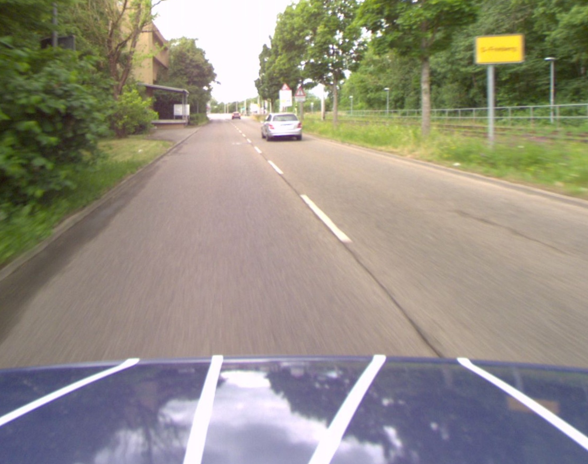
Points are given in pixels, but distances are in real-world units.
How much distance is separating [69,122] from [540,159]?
8864 mm

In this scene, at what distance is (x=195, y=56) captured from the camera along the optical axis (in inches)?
2425

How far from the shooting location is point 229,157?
16660mm

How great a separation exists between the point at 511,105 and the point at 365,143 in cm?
2133

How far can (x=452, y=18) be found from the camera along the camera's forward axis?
14.3 m

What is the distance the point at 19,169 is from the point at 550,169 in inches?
351

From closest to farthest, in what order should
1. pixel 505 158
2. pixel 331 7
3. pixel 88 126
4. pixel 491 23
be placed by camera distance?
pixel 88 126 < pixel 505 158 < pixel 331 7 < pixel 491 23

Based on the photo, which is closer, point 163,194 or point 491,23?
point 163,194

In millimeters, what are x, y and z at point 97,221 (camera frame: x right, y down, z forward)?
(-3114, -122, 7321)

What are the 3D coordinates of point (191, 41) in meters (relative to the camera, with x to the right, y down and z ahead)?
(-16.10, -29.30, 69.64)

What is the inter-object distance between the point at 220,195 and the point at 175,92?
4750 centimetres

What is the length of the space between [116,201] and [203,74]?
213 feet

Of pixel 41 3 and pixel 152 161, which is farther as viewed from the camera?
pixel 152 161

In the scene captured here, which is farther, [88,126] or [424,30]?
[424,30]

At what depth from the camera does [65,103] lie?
6.18 meters

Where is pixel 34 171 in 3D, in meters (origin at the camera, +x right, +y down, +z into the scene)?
(-3.34, -0.71, 5.72)

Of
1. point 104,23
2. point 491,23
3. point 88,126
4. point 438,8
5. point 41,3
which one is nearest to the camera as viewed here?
point 88,126

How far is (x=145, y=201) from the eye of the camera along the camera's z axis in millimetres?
8922

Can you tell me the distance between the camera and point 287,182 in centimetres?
1108

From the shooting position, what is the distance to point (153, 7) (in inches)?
829

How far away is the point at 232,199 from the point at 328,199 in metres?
1.76

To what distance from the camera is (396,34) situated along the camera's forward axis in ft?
48.9

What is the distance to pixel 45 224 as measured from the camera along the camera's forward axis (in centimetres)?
618
